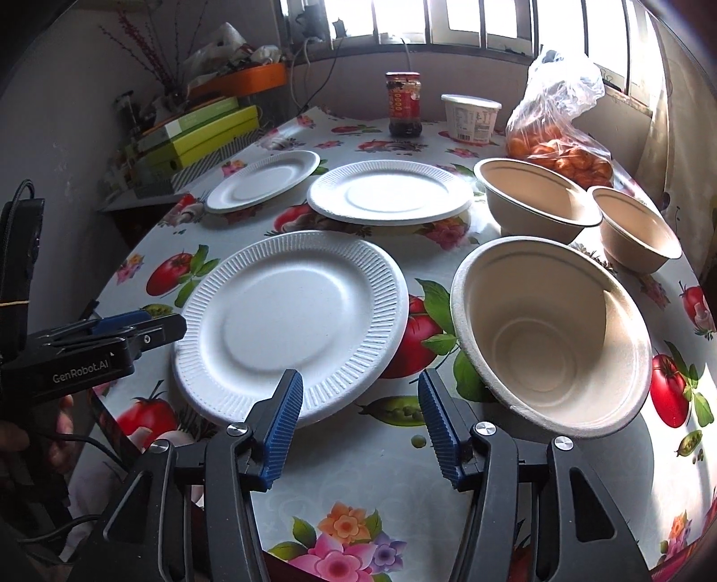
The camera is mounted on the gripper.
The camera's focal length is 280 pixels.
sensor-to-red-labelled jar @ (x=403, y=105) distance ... 16.1 in
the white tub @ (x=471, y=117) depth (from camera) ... 15.0 in
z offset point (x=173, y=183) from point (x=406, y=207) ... 6.9 in
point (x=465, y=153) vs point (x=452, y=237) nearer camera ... point (x=452, y=237)
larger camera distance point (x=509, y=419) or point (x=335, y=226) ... point (x=335, y=226)
